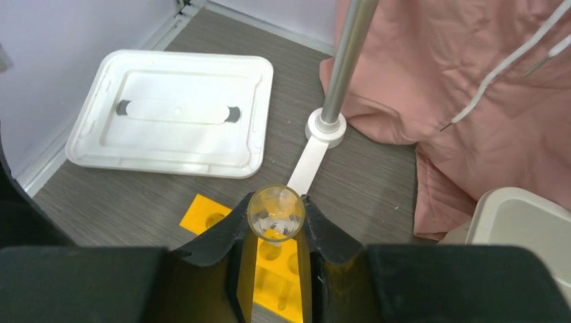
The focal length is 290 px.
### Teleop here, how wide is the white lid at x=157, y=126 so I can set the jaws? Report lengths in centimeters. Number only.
29.4

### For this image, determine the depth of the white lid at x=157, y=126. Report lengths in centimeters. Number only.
45.4

